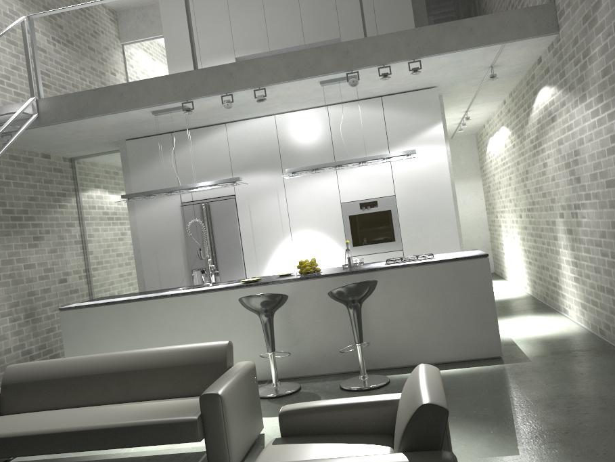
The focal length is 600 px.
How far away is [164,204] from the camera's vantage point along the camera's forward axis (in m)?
8.10

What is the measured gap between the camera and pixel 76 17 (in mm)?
9745

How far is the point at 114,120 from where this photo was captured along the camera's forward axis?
6952 mm

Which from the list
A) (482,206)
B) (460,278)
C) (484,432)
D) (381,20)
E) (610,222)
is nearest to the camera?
(484,432)

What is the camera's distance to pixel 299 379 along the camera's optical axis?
5879 millimetres

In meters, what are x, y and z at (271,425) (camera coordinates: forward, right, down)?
(4.56, -0.27, 1.47)

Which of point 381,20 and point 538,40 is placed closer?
point 538,40

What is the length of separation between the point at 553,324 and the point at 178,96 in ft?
15.9

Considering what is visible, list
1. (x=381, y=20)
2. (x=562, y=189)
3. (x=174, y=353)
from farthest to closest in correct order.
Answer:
(x=381, y=20)
(x=562, y=189)
(x=174, y=353)

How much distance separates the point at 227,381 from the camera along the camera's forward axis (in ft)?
12.6

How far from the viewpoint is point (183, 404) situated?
3909 millimetres

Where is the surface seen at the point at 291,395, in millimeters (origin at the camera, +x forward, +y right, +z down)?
(5306, -143, 1454)

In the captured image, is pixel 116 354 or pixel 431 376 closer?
pixel 431 376

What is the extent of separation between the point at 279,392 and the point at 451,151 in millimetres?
8967

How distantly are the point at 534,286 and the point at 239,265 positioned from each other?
433cm

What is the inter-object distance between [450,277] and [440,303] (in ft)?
0.87

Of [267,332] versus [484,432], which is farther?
[267,332]

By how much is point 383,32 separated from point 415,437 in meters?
8.44

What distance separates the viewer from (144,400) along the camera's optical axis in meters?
4.29

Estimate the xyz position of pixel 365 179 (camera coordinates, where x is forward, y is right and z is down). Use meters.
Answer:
(7.65, 0.73, -0.65)

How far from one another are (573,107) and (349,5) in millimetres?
5101

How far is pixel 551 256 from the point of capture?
749cm

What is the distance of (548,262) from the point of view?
769 centimetres
